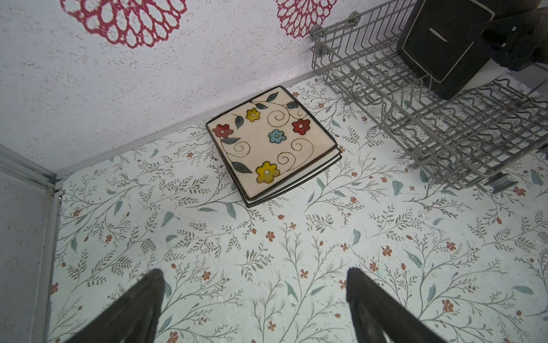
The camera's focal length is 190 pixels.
Operator: Which has the lower depth value, point x=477, y=89 or point x=478, y=215?
Robot: point x=478, y=215
Operator: distance from point x=478, y=215 to point x=112, y=286 (cm)? Round it. Say it as you would aloud.
Robot: sixty-six centimetres
Operator: How far into the scene is point x=112, y=286, counting from the camera (cm)? Round it. Say it as you would aloud.
Robot: thirty-four centimetres
Operator: Is point x=317, y=19 at a shallower depth than point x=301, y=215?
Robot: no
Operator: farther from camera: point x=160, y=38 or point x=346, y=51?
Robot: point x=346, y=51
Operator: Tell me how far it is between point x=301, y=215 and point x=317, y=19. Answer in cm. Round it. Say it as you would aloud.
Robot: forty-six centimetres
